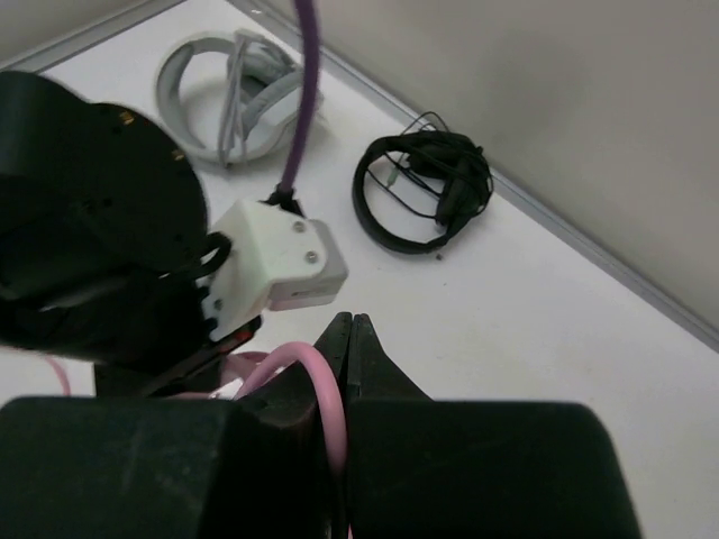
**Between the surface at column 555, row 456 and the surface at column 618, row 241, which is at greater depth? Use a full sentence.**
Measured from the camera, the farther of the surface at column 555, row 456 and the surface at column 618, row 241 is the surface at column 618, row 241.

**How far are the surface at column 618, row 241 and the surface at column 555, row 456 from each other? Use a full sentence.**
The real-world distance between the surface at column 618, row 241 and the surface at column 555, row 456 is approximately 26.5 in.

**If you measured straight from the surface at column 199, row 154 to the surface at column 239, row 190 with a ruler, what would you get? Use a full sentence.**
The real-world distance between the surface at column 199, row 154 and the surface at column 239, row 190 is approximately 2.5 in.

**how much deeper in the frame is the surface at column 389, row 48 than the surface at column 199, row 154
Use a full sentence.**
Measured from the camera, the surface at column 389, row 48 sits behind the surface at column 199, row 154 by 4.3 in.

